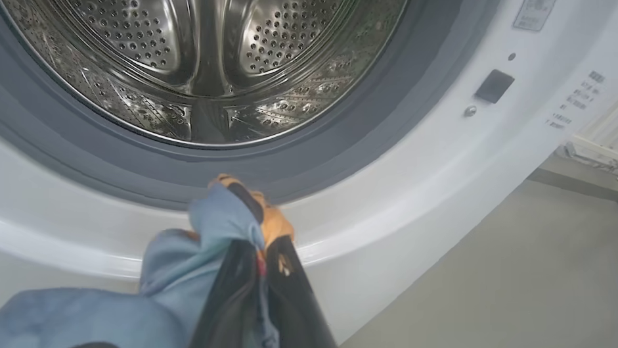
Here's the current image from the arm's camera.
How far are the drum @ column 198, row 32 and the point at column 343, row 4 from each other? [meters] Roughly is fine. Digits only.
0.22

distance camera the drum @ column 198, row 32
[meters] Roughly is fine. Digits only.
0.47

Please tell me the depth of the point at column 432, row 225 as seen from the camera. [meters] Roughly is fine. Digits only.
0.34

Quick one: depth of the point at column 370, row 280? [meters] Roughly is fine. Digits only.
0.39

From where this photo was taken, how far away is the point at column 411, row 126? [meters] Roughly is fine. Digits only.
0.26

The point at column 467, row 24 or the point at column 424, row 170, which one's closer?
point at column 467, row 24

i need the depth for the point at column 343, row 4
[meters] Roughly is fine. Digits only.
0.51

